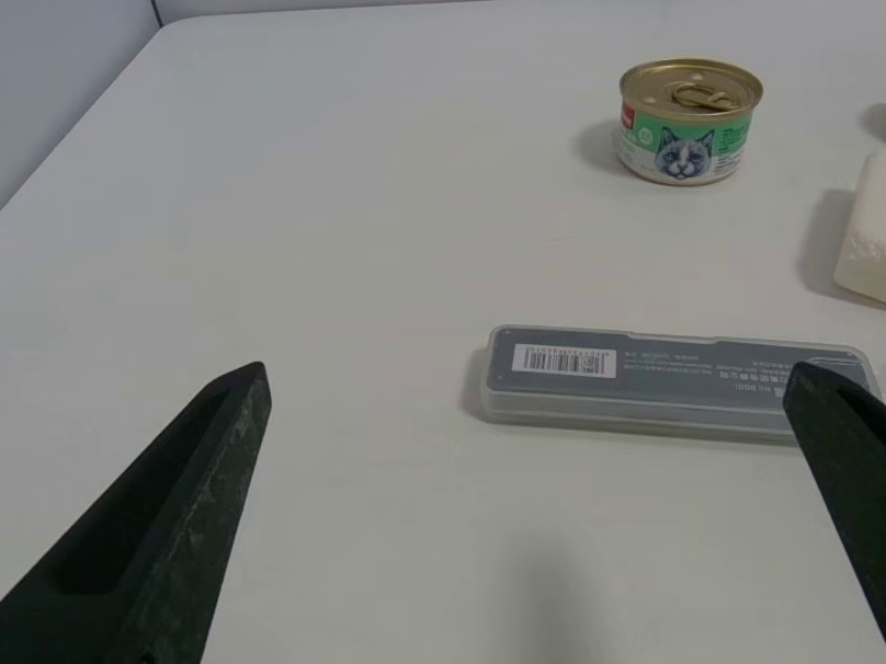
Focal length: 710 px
(1) From this photo, how wide is the squat tin can?
(a) 0.04 m (b) 0.06 m (c) 0.03 m
Solution: (b)
(2) What's the depth of the flat grey case in this frame?
(a) 0.39 m (b) 0.22 m
Solution: (b)
(3) how far away is the squat tin can at (689, 122) from the flat grey case at (677, 379)
(a) 0.39 m (b) 0.24 m (c) 0.62 m (d) 0.15 m
Solution: (d)
